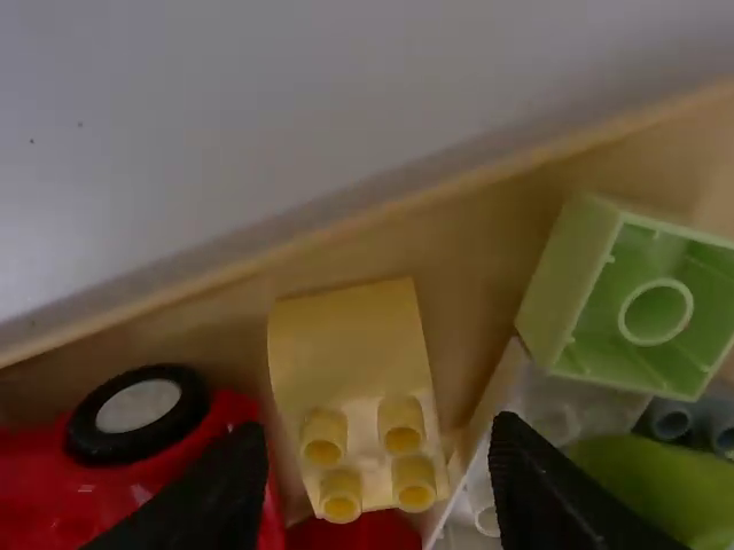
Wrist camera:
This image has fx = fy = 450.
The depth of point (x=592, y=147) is 92mm.
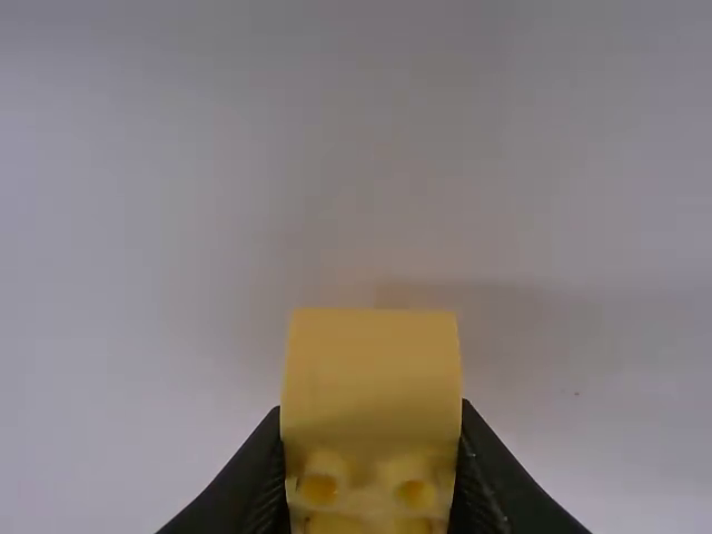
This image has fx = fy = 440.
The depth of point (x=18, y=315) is 114mm.
